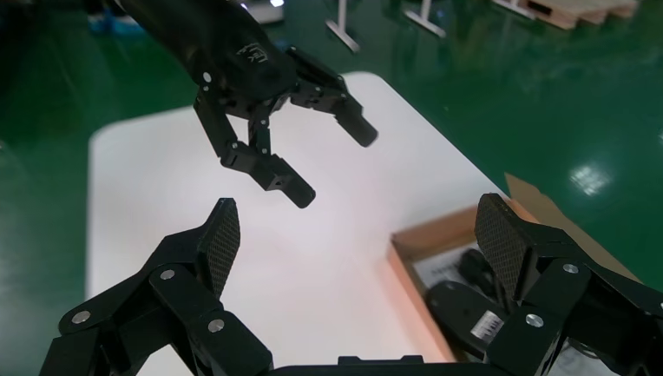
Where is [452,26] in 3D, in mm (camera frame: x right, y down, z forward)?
(902, -1204, 2803)

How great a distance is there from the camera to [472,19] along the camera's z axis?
114.25 inches

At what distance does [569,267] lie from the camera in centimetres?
9.9

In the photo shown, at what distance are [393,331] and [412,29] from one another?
8.867 feet

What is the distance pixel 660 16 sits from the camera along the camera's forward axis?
299.6 centimetres

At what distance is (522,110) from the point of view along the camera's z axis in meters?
1.999

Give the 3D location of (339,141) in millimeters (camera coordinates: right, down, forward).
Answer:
(14, -80, 661)

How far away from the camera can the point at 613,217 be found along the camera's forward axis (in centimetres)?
146.1

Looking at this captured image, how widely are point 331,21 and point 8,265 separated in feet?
7.981

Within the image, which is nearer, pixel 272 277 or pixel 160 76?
pixel 272 277

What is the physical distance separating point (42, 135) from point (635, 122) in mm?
2980

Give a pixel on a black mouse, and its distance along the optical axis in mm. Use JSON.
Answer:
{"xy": [468, 317], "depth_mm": 405}

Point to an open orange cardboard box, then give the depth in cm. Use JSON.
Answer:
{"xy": [414, 245], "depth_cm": 48.0}

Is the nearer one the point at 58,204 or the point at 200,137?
the point at 200,137

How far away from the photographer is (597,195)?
1.545 meters

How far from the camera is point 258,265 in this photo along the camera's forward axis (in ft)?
1.585

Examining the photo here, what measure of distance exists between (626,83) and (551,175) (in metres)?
1.120

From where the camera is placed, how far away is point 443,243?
1.615ft
